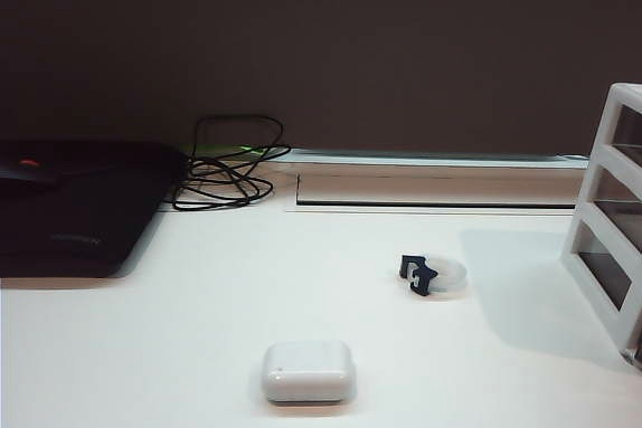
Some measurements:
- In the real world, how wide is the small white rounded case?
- Approximately 1.5 inches
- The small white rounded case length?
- Approximately 2.2 inches
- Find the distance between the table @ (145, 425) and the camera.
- Approximately 11.2 inches
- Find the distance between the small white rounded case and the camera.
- Approximately 12.0 inches
